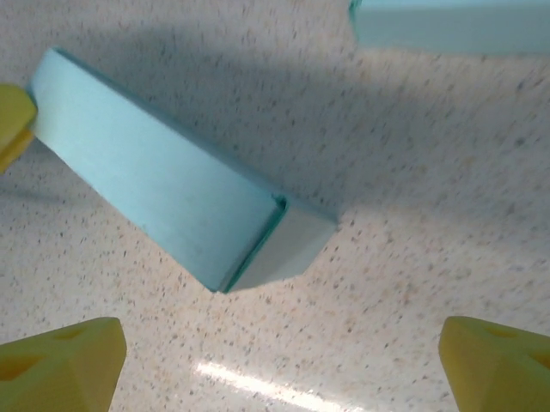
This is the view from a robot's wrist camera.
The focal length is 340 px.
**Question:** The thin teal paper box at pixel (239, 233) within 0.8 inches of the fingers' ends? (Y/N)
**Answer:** N

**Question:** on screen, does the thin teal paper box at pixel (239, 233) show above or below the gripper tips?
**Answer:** above

